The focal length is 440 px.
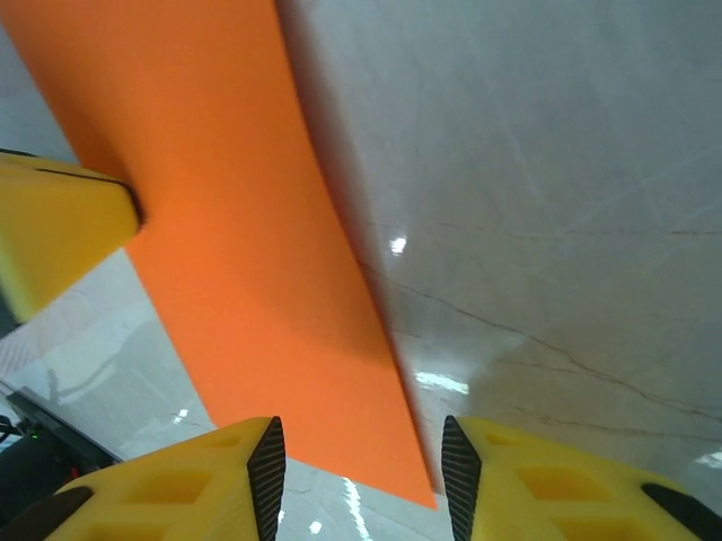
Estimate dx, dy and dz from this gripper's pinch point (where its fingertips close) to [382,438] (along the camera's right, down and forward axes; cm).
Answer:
(0.6, 1.0, 2.5)

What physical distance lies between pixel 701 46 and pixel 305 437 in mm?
134

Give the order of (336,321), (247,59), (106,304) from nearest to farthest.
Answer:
(247,59), (336,321), (106,304)

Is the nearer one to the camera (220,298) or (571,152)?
(571,152)

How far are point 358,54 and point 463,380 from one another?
0.065m

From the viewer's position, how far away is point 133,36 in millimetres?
97

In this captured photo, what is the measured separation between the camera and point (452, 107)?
6.5 cm

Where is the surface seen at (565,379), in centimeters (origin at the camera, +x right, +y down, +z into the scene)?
(3.7, 1.9, 7.7)

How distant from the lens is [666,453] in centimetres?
7.3

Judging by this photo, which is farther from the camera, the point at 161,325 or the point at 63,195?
the point at 161,325

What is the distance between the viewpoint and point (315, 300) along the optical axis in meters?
0.106

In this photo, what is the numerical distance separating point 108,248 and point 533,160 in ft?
0.363

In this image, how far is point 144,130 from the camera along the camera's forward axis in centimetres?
11.1

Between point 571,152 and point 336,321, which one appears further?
point 336,321

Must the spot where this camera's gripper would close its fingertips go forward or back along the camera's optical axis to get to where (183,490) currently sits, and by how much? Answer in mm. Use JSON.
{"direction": "back", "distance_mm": 20}

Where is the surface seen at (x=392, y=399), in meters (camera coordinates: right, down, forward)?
(0.009, 0.031, 0.108)

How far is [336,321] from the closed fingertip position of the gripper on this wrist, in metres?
0.027

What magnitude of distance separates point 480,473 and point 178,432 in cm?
18.7

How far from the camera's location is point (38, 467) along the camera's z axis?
37.1cm

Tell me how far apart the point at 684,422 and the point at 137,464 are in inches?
3.42

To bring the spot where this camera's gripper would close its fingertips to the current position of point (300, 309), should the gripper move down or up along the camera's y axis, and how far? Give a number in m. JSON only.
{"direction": "up", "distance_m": 0.026}

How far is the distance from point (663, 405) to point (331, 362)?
0.071m

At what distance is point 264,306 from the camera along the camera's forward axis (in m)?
0.119

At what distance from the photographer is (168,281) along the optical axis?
0.468 ft

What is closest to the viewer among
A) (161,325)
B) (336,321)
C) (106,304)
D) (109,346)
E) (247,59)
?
(247,59)

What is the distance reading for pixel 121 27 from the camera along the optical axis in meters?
0.097

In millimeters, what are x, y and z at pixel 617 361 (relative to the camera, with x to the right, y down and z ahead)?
(42, 14, 70)
